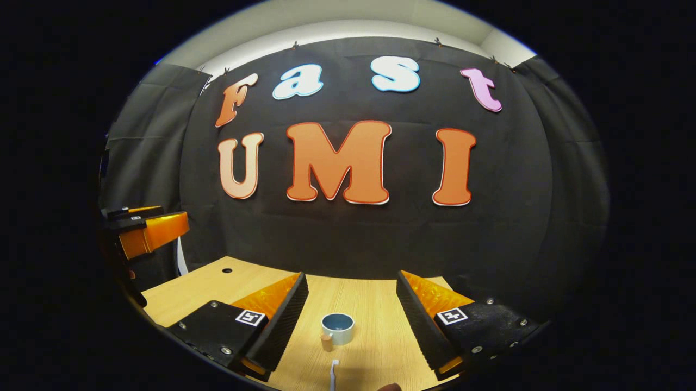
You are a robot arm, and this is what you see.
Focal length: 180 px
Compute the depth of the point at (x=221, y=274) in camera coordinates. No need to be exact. Its depth is about 535 mm.
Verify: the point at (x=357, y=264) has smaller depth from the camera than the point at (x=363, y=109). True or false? false
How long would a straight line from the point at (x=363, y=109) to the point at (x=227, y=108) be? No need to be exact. Roughly 743 mm.
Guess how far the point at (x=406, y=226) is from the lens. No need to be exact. Estimated at 603 mm.
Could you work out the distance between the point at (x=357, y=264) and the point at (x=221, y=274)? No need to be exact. Close to 606 mm.
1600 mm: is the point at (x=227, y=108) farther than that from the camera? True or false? false
